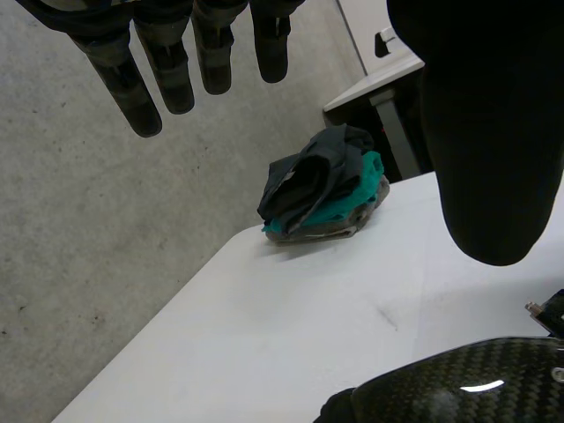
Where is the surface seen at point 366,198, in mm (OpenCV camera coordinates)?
(139, -26, 579)

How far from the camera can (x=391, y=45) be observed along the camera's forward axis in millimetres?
2167

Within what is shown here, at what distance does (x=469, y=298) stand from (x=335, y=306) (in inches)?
6.22

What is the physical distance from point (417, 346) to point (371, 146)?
0.433 metres

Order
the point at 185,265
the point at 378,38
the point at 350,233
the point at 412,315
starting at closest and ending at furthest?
the point at 412,315, the point at 350,233, the point at 185,265, the point at 378,38

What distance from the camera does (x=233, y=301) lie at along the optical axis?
0.596 meters

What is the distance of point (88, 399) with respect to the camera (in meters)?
0.535

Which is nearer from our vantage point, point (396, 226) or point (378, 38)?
point (396, 226)

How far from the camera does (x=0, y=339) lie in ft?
1.656

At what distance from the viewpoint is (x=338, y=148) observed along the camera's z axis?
566 millimetres

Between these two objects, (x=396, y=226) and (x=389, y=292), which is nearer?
(x=389, y=292)

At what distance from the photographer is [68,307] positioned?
23.15 inches

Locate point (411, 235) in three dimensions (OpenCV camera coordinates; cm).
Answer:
(19.3, 3.2, 51.6)

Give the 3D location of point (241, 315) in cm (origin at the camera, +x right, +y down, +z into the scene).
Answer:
(-6.4, 15.7, 54.1)

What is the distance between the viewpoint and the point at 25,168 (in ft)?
1.917

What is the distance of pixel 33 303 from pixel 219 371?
0.343m

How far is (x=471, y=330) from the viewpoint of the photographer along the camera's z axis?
1.040 feet

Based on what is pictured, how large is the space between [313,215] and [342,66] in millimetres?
1860

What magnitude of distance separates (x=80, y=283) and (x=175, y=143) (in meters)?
0.415

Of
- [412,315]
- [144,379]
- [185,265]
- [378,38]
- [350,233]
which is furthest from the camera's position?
[378,38]

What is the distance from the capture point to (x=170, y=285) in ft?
2.516

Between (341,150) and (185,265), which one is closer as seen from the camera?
(341,150)

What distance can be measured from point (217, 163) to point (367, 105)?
1.062 m
